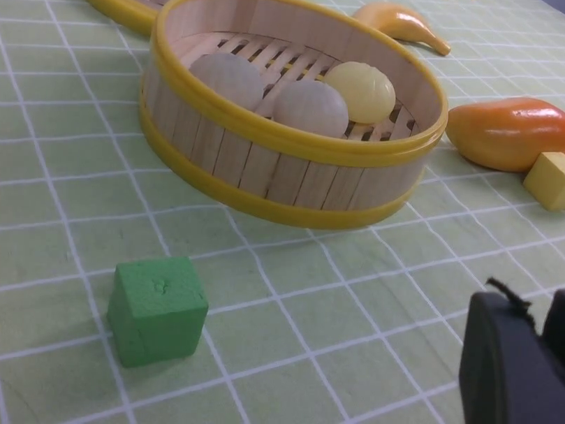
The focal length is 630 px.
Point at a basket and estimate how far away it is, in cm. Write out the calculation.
Location: (300, 178)
Opposite edges: (149, 61), (425, 160)
Apparent span = √((425 - 149)² + (160 - 61)²) = 293 px
True span ≈ 19.0 cm
Depth = focal length · true span / apparent span = 630 · 19.0 / 293 = 40.9 cm
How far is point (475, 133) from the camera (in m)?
0.502
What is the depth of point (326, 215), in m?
0.397
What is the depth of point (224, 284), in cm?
34.3
